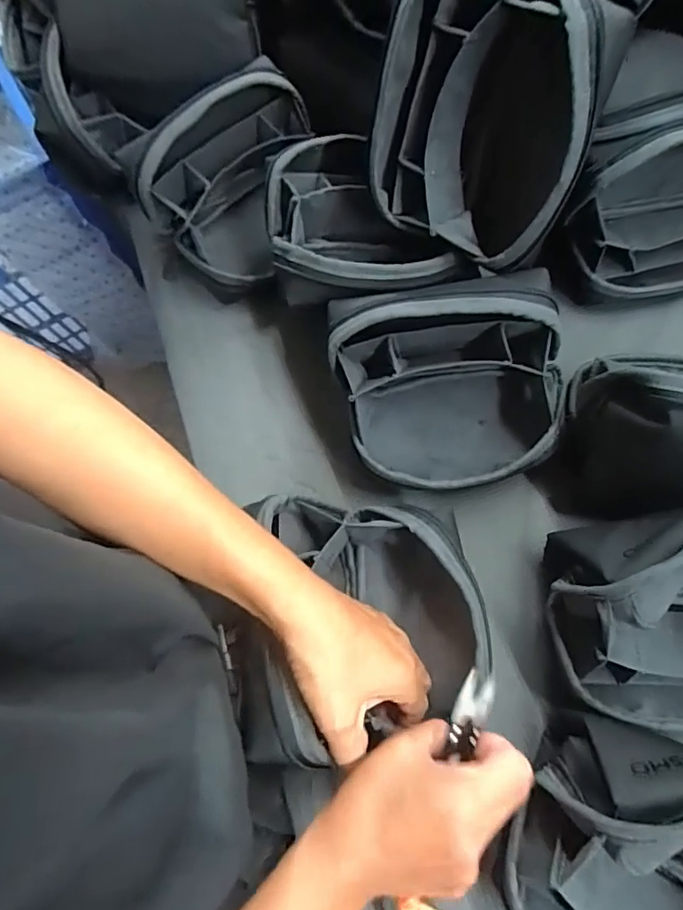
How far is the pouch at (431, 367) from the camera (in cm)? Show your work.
Edges: (332, 371), (560, 372)
Physical size ≈ 17.0 cm
Size in the image = √((560 − 332)² + (372 − 371)²) = 228 px
Focal length ≈ 540 px
Depth = focal length × physical size ÷ size in the image = 540 × 17.0 ÷ 228 = 40.3 cm
